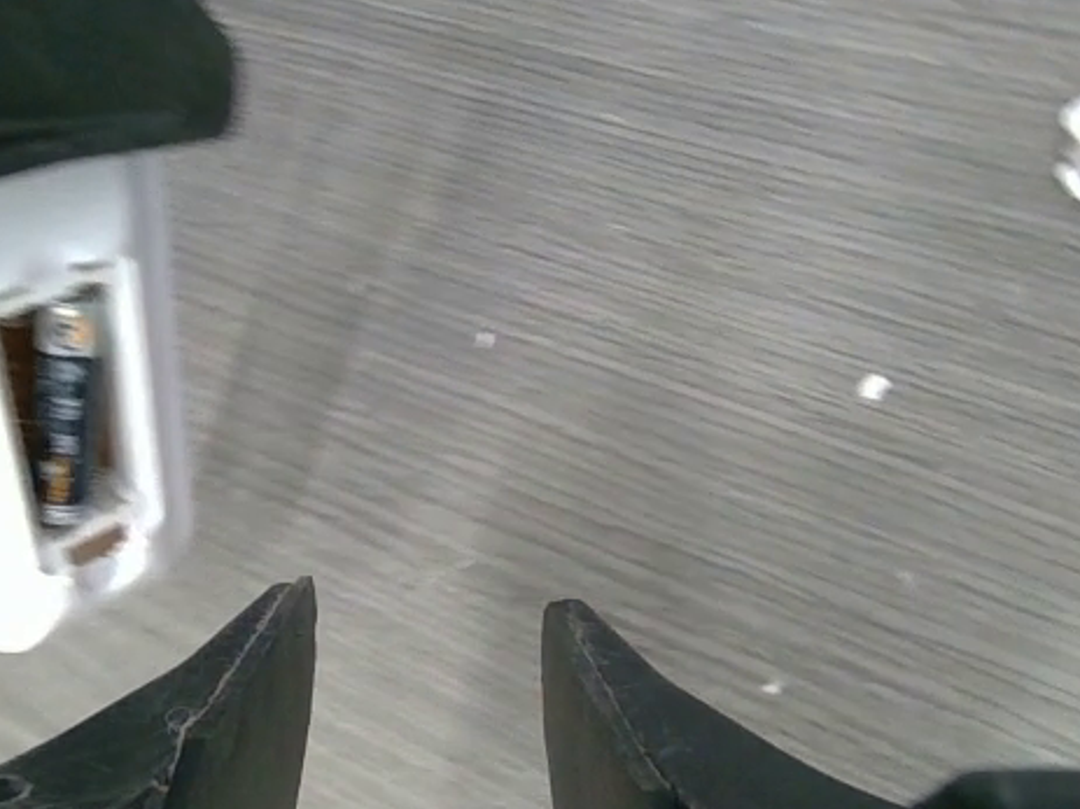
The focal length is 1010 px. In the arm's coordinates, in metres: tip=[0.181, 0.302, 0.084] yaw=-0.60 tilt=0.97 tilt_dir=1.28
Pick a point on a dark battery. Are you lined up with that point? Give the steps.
Dark battery: at (64, 320)
Spot straight below the gripper: (567, 589)
Offset right in the image ≈ -0.051 m
Offset up in the image ≈ 0.045 m
Image right, in the arm's axes = (cos(yaw), sin(yaw)) = (cos(-0.60), sin(-0.60)) = (0.825, -0.565)
Image up, in the arm's axes = (-sin(yaw), cos(yaw)) = (0.565, 0.825)
Move = offset right · image right + offset up · image up = -0.051 · (0.825, -0.565) + 0.045 · (0.565, 0.825) = (-0.017, 0.066) m
New position = tip + move = (0.181, 0.302) + (-0.017, 0.066) = (0.164, 0.368) m
Length of the move = √((-0.017)² + 0.066²) = 0.068 m
Lined up (within 0.02 m)? 0.068 ≥ 0.02, so no
